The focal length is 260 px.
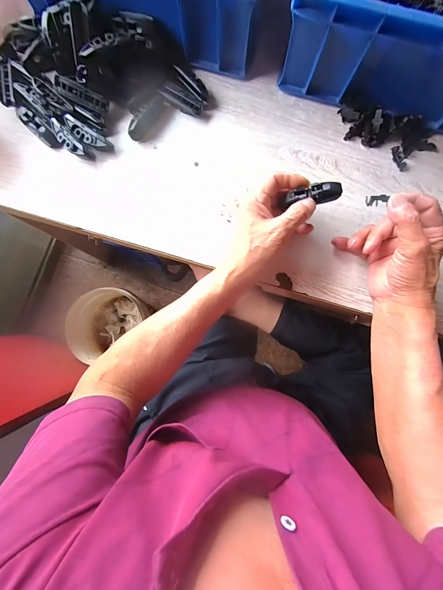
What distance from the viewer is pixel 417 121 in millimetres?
372

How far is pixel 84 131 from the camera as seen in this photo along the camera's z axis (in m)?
0.364

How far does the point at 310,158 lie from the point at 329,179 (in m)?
0.041

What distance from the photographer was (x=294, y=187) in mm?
311

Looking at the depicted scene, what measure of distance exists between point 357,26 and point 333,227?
0.706ft

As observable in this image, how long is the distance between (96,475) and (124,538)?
63mm

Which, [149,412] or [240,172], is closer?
[240,172]

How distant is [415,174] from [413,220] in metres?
0.174

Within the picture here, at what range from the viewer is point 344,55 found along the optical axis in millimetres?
324

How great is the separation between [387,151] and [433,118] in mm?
74

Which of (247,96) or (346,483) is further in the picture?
(247,96)

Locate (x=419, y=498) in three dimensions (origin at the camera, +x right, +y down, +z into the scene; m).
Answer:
(0.199, 0.204, 0.263)

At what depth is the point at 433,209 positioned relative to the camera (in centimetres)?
28.2

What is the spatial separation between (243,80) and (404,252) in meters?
0.338

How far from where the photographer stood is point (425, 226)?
0.291 meters

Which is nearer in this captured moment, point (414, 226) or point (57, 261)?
point (414, 226)

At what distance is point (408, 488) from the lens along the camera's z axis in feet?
0.895

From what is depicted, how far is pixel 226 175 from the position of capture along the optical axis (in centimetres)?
37.8

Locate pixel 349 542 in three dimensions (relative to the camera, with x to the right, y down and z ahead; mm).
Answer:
(95, 184, 195)

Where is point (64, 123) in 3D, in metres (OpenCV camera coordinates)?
(-0.219, -0.238, 0.365)

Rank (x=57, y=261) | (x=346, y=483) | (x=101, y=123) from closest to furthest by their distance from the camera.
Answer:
(x=346, y=483) < (x=101, y=123) < (x=57, y=261)

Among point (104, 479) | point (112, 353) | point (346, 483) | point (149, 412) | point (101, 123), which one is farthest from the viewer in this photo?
point (149, 412)

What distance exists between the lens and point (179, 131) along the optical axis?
0.384m
